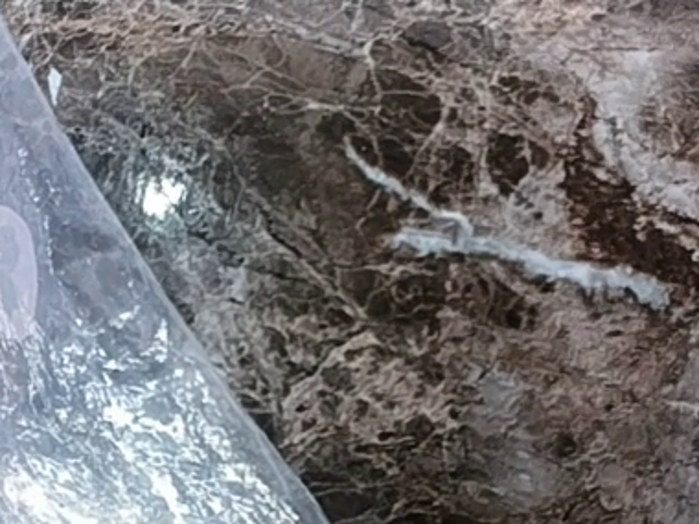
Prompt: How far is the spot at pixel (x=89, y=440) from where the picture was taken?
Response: 4.7 in from the camera.

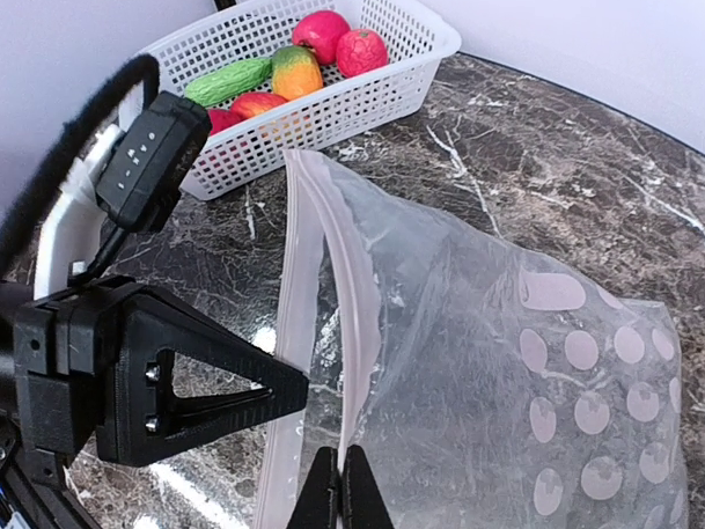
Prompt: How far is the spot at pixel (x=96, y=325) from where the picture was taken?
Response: 3.9 in from the camera.

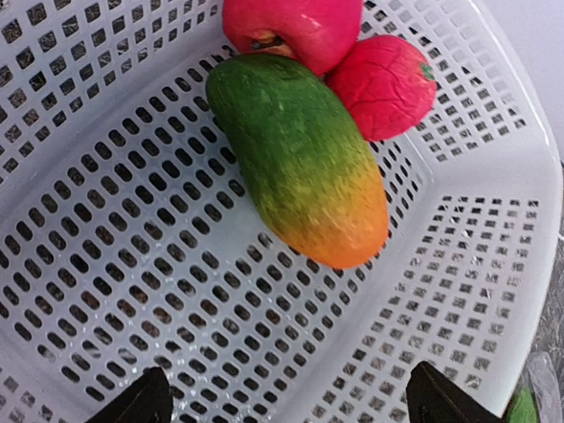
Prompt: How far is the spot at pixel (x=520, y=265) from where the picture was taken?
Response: 6.1 in from the camera.

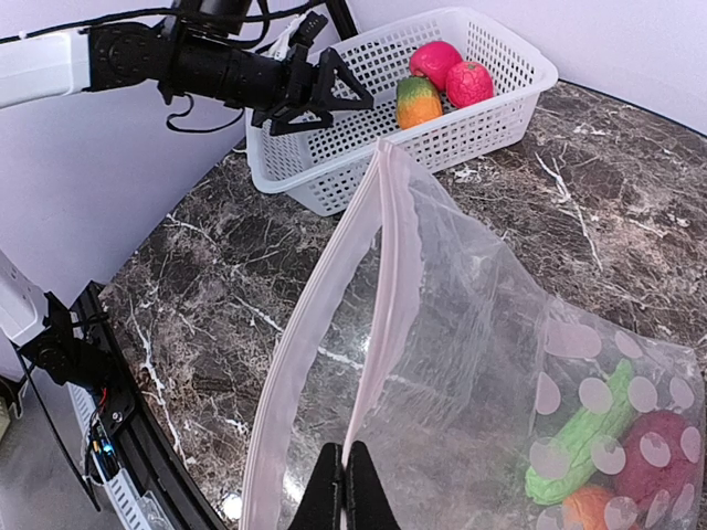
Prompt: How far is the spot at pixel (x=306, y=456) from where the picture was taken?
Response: 12.4 in from the camera.

